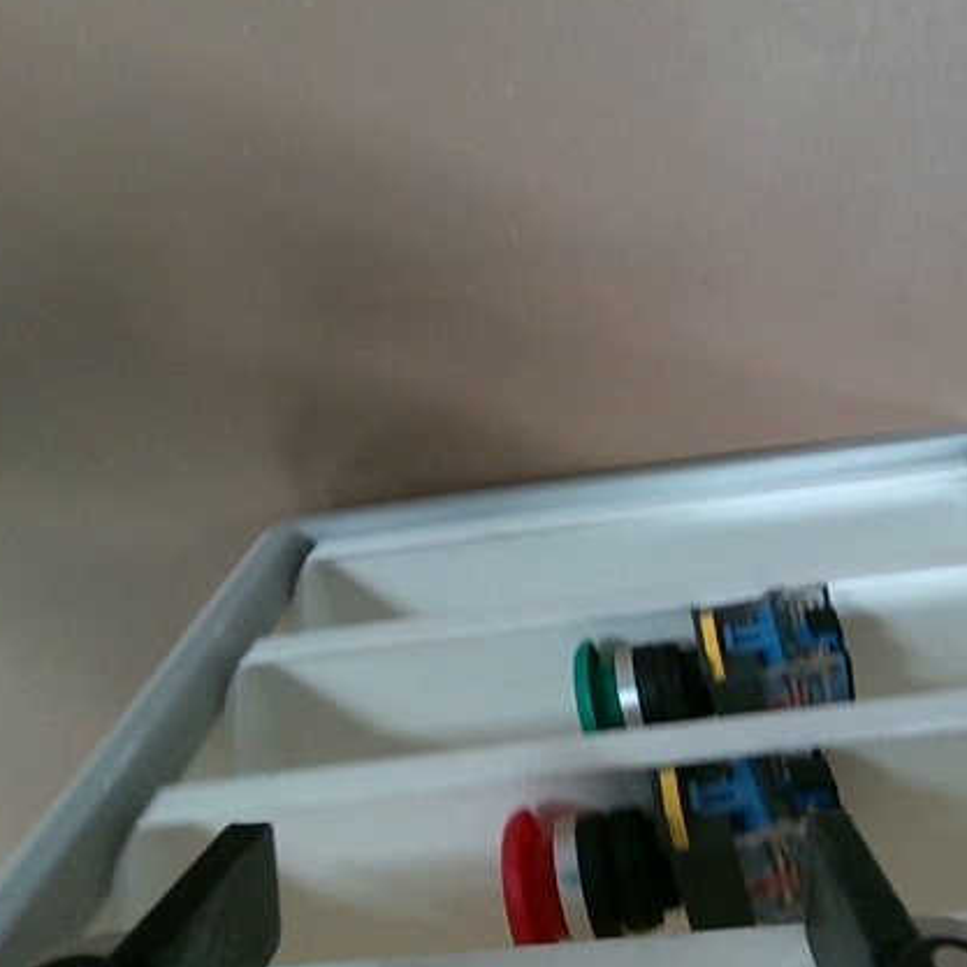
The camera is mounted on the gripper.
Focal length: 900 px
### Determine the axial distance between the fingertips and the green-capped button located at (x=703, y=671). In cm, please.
8.5

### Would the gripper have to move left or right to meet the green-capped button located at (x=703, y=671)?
right

